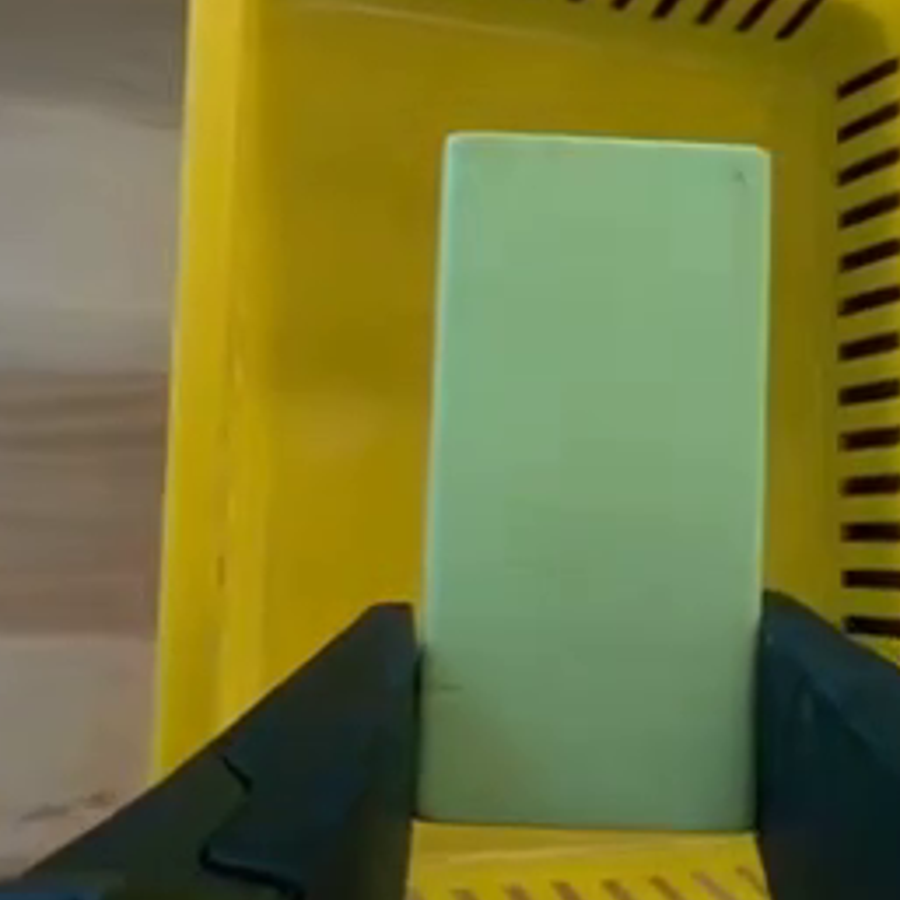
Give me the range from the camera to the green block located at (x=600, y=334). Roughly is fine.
Approx. 10 centimetres.
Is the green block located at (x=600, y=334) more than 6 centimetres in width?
No.
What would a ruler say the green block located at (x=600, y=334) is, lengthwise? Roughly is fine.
Approx. 6 centimetres.
